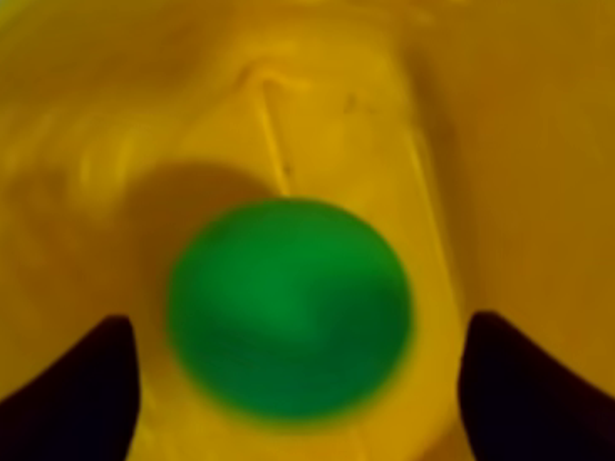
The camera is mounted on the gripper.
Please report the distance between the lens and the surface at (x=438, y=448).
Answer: roughly 24.2 centimetres
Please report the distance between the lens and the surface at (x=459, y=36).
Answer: roughly 18.6 centimetres
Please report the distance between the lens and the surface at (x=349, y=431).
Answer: roughly 24.2 centimetres
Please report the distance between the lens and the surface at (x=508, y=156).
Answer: roughly 19.6 centimetres
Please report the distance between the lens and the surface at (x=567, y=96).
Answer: roughly 16.6 centimetres
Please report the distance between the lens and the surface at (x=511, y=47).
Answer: roughly 17.3 centimetres
